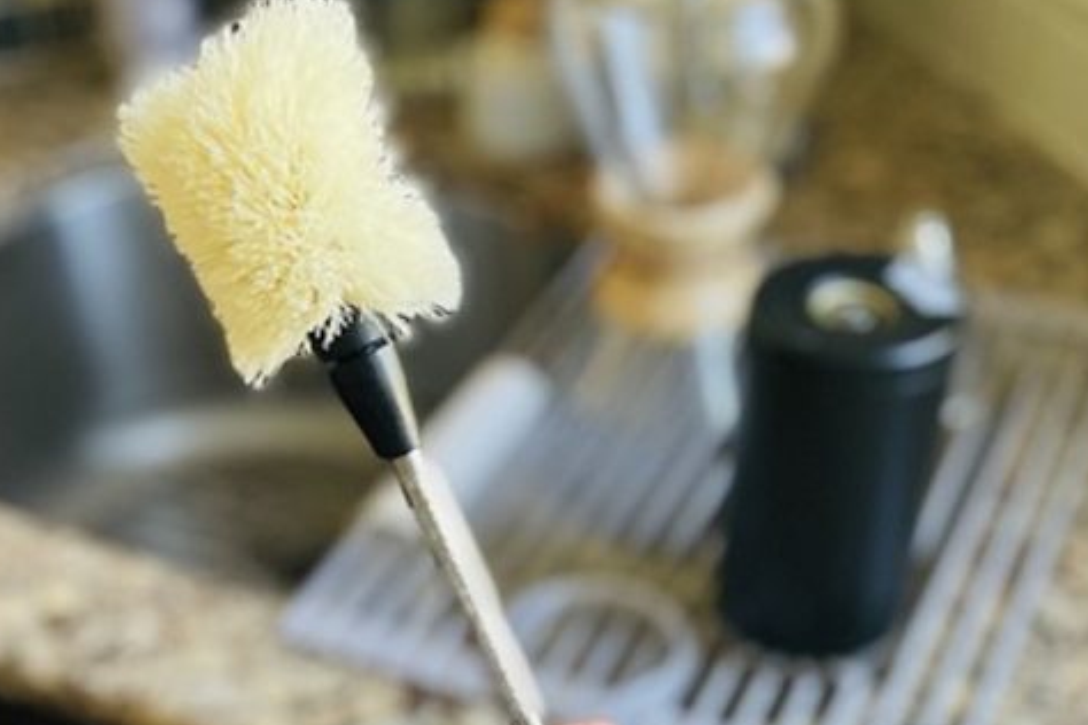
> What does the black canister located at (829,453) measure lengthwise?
0.151 metres
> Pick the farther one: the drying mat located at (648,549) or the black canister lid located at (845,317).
the drying mat
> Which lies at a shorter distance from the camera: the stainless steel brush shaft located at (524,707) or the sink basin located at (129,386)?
the stainless steel brush shaft
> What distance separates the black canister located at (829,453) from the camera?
0.978 metres
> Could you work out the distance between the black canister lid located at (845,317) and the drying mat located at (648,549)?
0.180 metres
